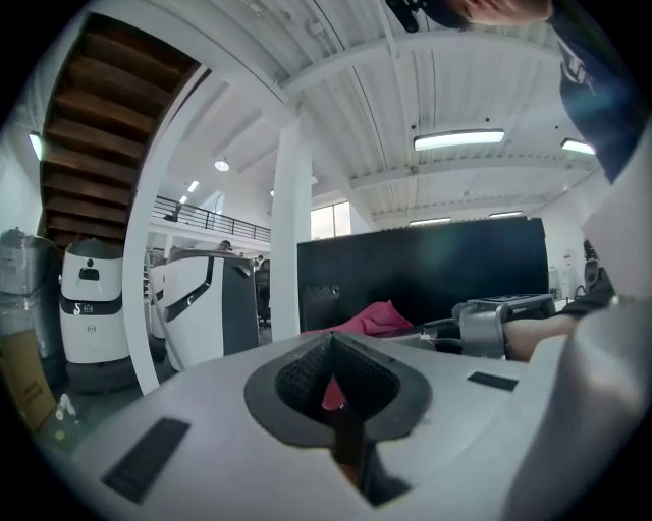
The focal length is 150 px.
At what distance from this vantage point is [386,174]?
2339 mm

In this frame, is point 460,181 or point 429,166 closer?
point 429,166

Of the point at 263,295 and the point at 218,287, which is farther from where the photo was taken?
the point at 263,295

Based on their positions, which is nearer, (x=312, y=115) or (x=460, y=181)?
(x=312, y=115)

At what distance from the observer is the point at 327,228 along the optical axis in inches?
277.58

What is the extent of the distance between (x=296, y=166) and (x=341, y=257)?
1.18 meters

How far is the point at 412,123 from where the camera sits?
4.533ft

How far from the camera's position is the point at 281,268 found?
1059mm

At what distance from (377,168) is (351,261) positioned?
2705 millimetres

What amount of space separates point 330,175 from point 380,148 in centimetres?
83.0

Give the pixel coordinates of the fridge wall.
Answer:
(439, 275)

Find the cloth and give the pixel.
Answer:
(373, 321)

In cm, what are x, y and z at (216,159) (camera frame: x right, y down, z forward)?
(-410.1, -357.6, 430.9)

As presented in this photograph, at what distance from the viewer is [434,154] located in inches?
72.28

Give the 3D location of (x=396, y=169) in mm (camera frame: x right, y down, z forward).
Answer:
(1129, -1475, 2263)

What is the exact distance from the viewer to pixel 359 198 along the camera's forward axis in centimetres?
308.8

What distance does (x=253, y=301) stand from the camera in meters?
1.16

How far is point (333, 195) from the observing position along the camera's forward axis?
6.57 m

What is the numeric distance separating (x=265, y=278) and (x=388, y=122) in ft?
8.37
